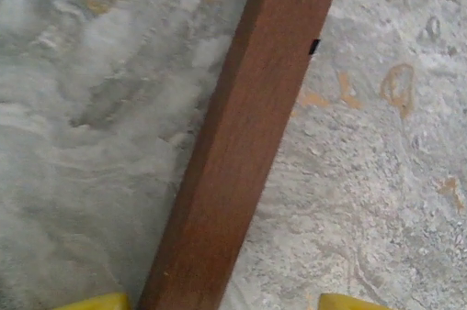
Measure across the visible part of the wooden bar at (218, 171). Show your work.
Physical size ≈ 2.0 cm
Edge pixels: (190, 161), (263, 187)
Apparent size = √((263 - 190)² + (187 - 161)²) = 77 px
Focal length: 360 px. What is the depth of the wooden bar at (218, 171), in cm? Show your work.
Depth = focal length · physical size / apparent size = 360 · 2.0 / 77 = 9.4 cm
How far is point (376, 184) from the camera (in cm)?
11.5
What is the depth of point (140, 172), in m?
0.094
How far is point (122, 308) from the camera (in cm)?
8.6
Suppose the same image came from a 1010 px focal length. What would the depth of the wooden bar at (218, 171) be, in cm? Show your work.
Depth = focal length · physical size / apparent size = 1010 · 2.0 / 77 = 26.2 cm
